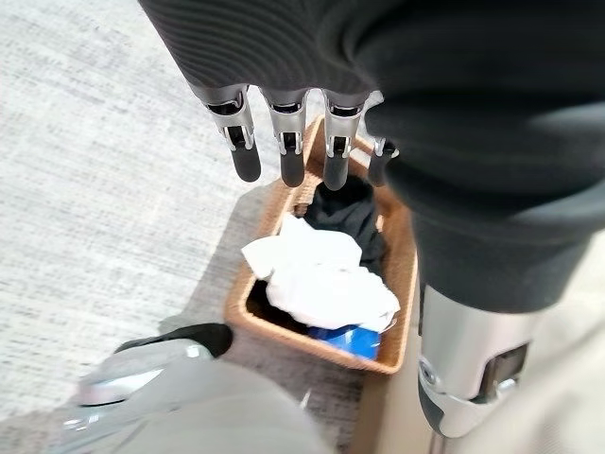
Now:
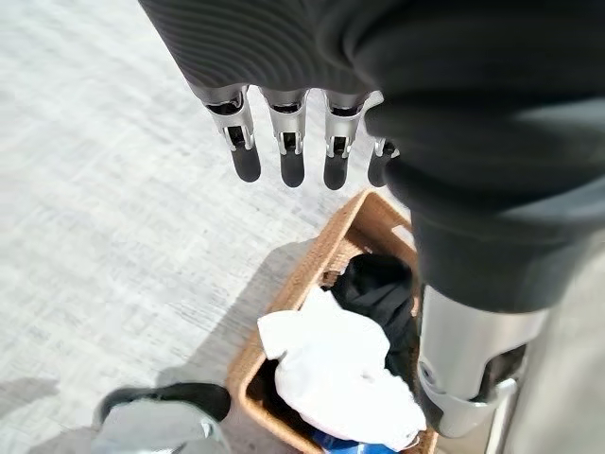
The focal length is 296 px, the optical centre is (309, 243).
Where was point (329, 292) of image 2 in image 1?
[302, 219]
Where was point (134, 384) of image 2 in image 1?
[139, 336]
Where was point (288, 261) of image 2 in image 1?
[258, 205]
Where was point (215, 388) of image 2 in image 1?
[214, 326]
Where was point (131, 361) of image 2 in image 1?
[130, 319]
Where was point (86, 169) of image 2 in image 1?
[23, 144]
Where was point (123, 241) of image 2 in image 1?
[85, 211]
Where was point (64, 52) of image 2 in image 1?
out of view
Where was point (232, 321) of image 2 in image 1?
[217, 267]
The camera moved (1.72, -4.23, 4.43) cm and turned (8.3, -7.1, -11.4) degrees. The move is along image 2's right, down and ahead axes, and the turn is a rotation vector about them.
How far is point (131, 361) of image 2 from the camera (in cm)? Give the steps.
Match in image 1: (130, 319)
Lens distortion: small
Without the rotation = (130, 319) rotated by (-8.3, 7.1, 11.4) degrees = (156, 327)
Parallax in y = 327 - 361 = -34 px
Pixels from centre = 327 - 243 = 84 px
Depth = (focal length · move down - pixels from centre · move ahead) / parallax = (296 · (-4.23) - 84 · 4.43) / (-34) = (-1252.08 - 372.12) / (-34) = -1624.2 / (-34) = 47.8 cm
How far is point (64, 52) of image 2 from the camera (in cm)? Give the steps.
Match in image 1: out of view, so can't triangulate
Depth ≈ 58.0 cm
